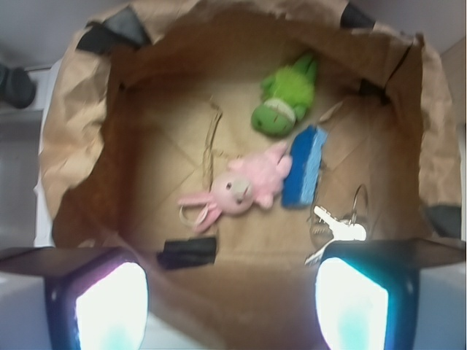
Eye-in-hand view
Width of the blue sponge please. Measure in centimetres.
2.4 cm
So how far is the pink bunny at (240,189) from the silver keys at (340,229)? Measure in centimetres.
11.2 cm
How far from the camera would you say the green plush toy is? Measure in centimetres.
21.7 cm
